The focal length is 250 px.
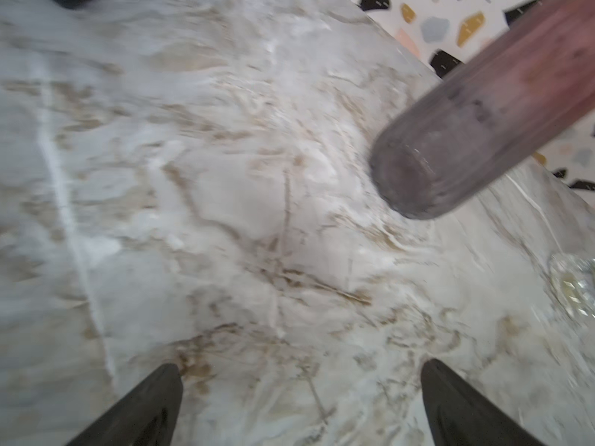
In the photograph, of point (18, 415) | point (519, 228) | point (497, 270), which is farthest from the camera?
point (519, 228)

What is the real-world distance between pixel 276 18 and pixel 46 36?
19.9 centimetres

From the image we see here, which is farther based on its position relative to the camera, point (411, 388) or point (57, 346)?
point (411, 388)

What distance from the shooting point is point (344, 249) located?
0.677 feet

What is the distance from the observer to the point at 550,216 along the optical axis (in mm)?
371

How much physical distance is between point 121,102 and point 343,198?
0.180m

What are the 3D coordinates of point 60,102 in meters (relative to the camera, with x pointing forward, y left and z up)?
(0.163, 0.150, 0.072)

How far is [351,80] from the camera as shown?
0.292m

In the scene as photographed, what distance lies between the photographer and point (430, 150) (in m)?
0.203

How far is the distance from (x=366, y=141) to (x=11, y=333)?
286 mm

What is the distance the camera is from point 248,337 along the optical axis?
156 millimetres

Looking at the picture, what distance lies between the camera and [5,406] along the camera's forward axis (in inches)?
4.29

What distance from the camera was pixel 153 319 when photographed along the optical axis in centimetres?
14.1

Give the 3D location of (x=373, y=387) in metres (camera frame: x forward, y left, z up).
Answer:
(0.175, -0.055, -0.110)

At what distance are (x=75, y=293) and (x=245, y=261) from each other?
0.091 metres

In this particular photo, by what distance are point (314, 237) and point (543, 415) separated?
0.895 ft

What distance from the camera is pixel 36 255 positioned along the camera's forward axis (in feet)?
0.432

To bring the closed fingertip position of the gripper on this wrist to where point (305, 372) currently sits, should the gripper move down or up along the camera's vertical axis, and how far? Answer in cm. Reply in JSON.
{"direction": "down", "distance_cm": 3.8}

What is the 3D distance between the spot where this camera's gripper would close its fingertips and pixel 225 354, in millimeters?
73

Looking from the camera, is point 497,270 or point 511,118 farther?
point 497,270

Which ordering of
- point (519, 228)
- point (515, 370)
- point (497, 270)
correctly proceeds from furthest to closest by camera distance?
point (519, 228) → point (497, 270) → point (515, 370)

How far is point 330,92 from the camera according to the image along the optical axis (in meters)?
0.270

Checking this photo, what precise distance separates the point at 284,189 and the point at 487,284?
237mm

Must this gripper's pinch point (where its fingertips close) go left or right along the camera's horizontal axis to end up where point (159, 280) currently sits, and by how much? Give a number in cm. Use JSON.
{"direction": "left", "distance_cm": 8.3}

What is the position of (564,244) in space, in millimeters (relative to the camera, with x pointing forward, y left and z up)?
(358, -389, -30)

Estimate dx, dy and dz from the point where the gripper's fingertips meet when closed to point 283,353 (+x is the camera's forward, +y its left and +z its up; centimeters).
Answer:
(6.7, 1.0, -2.6)
